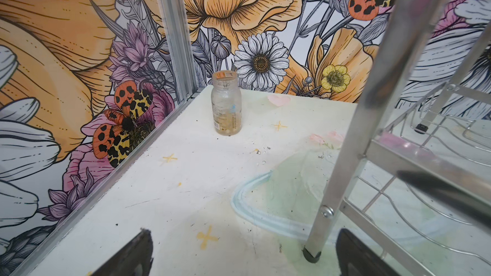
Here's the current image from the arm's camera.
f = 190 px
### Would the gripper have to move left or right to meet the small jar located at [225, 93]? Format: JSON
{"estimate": "left"}

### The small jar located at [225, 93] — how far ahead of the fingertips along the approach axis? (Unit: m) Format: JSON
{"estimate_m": 0.200}

